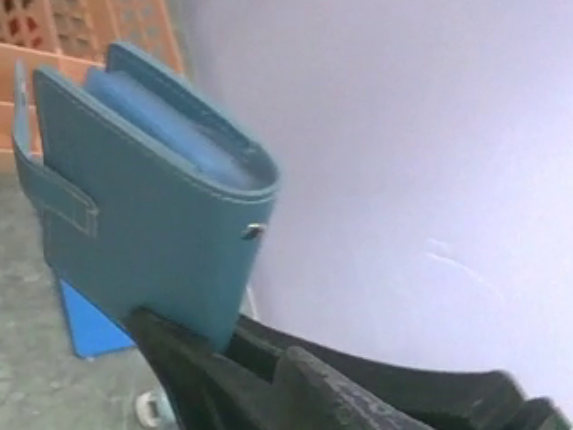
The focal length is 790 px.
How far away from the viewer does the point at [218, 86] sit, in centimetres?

98.7

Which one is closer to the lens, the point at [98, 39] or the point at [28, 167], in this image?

point at [28, 167]

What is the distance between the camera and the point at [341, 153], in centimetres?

89.0

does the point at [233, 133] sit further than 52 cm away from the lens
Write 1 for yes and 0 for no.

0

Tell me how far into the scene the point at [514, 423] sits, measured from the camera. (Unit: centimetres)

22.1

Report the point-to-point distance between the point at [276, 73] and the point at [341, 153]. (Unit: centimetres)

13.2

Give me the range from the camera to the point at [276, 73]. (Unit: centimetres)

94.3

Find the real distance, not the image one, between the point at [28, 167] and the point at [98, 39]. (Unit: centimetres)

56.8

